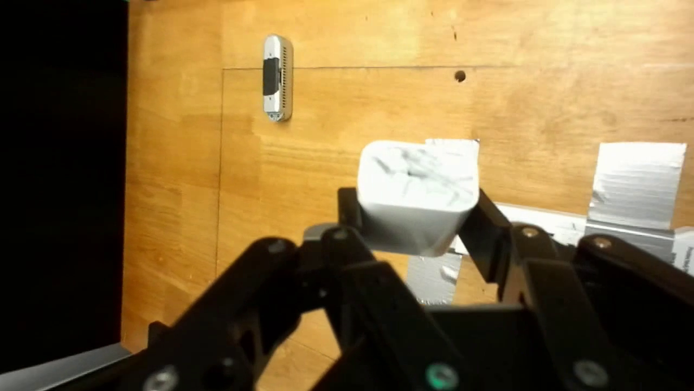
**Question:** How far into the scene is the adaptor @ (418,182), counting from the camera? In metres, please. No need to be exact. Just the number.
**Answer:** 0.15

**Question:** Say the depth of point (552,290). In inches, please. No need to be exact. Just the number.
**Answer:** 3

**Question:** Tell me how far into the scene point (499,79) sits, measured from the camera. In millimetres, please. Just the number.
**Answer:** 317

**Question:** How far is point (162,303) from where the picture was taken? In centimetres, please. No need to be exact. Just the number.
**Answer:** 62

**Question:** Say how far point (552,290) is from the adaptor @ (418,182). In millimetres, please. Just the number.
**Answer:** 66

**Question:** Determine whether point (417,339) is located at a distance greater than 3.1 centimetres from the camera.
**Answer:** yes

